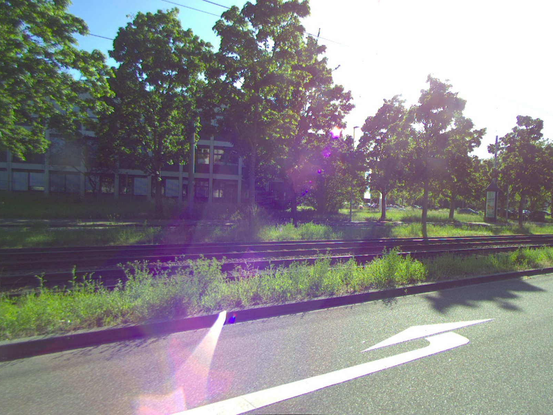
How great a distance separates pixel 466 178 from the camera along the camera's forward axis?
42.3m

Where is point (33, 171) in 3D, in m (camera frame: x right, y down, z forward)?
(-27.24, -3.86, 39.51)

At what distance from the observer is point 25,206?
2524cm

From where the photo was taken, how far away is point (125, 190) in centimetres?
3554

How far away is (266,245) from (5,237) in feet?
26.5

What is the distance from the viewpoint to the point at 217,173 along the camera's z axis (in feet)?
142

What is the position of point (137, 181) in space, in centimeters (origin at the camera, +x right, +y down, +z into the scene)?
(-1665, -304, 4159)

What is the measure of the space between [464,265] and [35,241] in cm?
1204

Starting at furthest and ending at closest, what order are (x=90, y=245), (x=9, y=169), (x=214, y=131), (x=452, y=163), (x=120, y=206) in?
(x=9, y=169) → (x=120, y=206) → (x=452, y=163) → (x=214, y=131) → (x=90, y=245)

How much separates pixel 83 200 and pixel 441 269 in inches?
1316

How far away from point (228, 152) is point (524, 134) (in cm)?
3114

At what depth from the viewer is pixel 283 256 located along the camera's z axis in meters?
10.4

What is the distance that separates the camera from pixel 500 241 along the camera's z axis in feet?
56.3

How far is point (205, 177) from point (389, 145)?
27492 mm

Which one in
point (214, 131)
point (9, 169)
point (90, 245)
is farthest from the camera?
point (9, 169)

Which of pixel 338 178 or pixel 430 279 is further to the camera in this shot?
pixel 338 178

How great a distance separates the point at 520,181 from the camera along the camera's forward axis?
26.2 metres

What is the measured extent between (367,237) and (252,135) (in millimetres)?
7041

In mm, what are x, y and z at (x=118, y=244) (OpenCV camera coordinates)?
(-5019, 1128, 11107)

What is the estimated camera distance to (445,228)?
21.0 metres

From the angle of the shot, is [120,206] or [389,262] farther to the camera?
[120,206]

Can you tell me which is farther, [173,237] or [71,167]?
[71,167]

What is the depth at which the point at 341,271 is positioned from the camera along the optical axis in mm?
6192
